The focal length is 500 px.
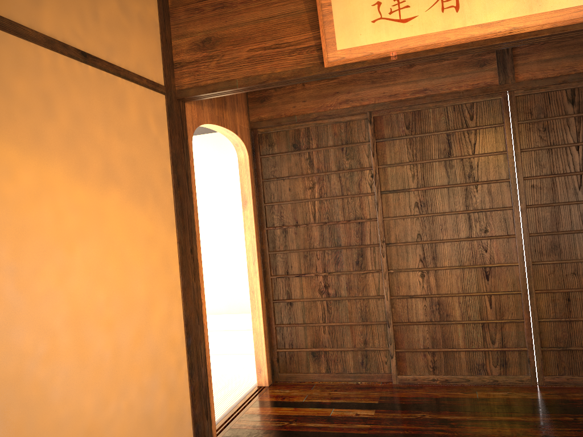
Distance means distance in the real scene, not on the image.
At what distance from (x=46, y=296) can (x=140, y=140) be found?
95 centimetres

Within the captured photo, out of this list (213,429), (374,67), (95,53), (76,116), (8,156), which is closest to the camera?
(8,156)

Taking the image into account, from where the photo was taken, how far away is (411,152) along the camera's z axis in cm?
365

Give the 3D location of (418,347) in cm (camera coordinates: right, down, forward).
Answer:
(91, 104, 363)

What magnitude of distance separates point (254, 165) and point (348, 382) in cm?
181

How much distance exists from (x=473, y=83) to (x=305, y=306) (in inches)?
80.4

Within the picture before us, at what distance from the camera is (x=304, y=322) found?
3.92 metres

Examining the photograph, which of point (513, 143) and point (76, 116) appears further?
point (513, 143)

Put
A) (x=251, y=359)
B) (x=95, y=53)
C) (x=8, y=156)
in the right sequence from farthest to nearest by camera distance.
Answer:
(x=251, y=359) > (x=95, y=53) > (x=8, y=156)

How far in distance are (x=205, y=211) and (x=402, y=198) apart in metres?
4.17

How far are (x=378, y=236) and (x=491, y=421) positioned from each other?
1.41 m

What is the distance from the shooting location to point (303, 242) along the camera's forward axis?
3.93 m

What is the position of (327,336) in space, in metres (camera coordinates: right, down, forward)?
(0.27, 1.02, 3.87)

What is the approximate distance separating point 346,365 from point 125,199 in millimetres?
2275

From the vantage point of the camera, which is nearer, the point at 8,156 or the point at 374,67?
the point at 8,156

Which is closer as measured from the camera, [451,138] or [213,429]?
[213,429]

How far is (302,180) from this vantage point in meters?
3.93

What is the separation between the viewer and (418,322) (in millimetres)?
3620

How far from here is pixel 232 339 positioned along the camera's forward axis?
18.1ft

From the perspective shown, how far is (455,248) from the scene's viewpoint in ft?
11.7

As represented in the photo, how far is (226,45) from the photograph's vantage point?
2790 millimetres

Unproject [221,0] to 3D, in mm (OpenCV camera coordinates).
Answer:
(-390, -1130, 2800)

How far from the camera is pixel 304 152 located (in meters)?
3.93
